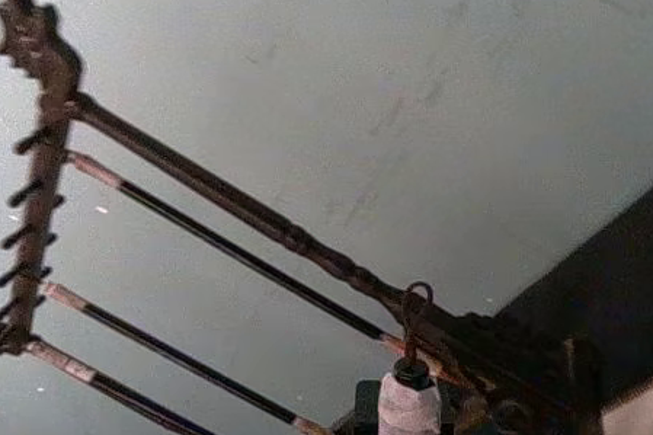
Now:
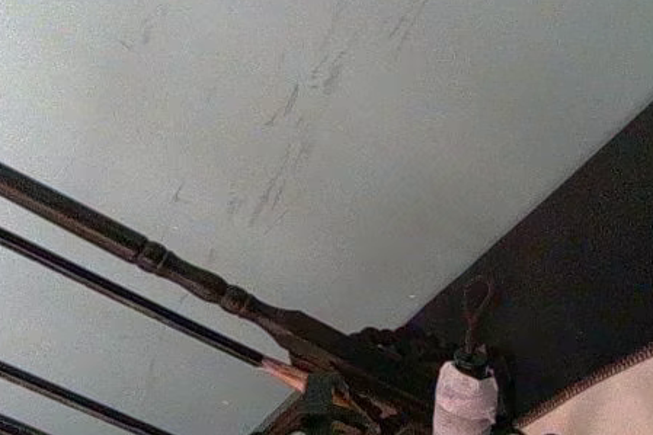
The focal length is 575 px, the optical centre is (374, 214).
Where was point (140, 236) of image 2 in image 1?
[285, 219]
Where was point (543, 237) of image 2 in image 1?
[625, 243]
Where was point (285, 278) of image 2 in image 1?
hidden
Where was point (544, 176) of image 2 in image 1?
[626, 187]
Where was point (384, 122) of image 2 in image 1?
[479, 133]
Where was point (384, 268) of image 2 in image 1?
[466, 270]
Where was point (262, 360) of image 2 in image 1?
[381, 334]
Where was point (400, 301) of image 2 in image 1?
[479, 303]
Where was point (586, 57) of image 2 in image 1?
out of view
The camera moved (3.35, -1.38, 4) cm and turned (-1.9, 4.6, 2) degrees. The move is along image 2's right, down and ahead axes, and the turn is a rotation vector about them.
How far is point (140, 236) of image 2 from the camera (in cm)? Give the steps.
Same point in image 1: (285, 219)
Lens distortion: small
With the camera's turn undone = (285, 219) rotated by (1.9, -4.6, -2) degrees = (237, 204)
Parallax in x = 237 − 140 = 97 px
Pixels from centre = 237 − 374 = -137 px
Depth = (focal length × move right − pixels from centre × move ahead) / parallax = (575 × 3.35 − (-137) × 4) / 97 = (1926.25 − (-548)) / 97 = 2474.25 / 97 = 25.5 cm
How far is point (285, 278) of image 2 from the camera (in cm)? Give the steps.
Same point in image 1: hidden, so can't triangulate
Depth ≈ 49.4 cm
